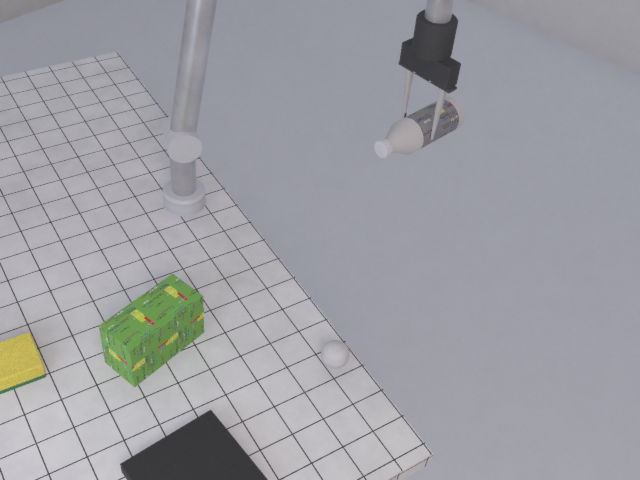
[request] Using depth, how far is the bottle located at (420, 129) from the ball located at (335, 354)? Measure in cm. No need to be exact. Just the number.
[reply] 45
[request] Do you know how wide the box located at (152, 329) is? Measure in cm. No need to be exact. Just the number.
[reply] 10
[request] Grasp planning: width of the ball located at (335, 354)? Measure in cm. No need to be exact. Just the number.
[reply] 4
